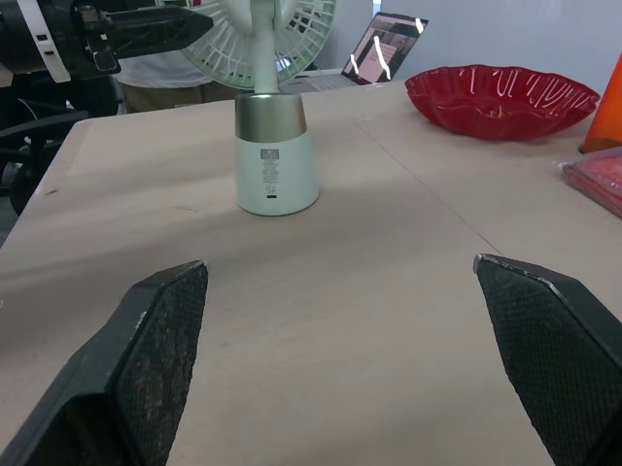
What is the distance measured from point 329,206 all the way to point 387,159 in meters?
0.121

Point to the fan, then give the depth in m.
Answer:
(275, 147), 0.325 m

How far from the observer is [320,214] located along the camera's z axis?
35.2 cm

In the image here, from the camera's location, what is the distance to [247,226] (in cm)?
33.9

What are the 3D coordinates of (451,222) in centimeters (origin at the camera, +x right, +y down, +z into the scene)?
(12.0, -0.8, 33.4)

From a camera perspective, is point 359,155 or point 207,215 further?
point 359,155

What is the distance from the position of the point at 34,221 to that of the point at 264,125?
0.241 meters

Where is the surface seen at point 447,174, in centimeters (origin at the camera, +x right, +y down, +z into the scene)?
(14.4, -6.2, 41.0)

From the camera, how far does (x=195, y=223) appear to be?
13.60 inches

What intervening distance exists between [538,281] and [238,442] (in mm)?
165

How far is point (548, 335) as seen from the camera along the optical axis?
72mm

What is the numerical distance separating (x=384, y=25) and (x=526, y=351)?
122.2cm

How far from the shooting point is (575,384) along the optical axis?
64mm

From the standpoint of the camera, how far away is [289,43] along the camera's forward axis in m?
0.316

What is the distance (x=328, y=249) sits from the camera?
0.307m

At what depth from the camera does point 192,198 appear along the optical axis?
15.02 inches

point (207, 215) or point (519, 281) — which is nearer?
point (519, 281)

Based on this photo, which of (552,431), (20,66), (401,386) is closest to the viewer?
(552,431)
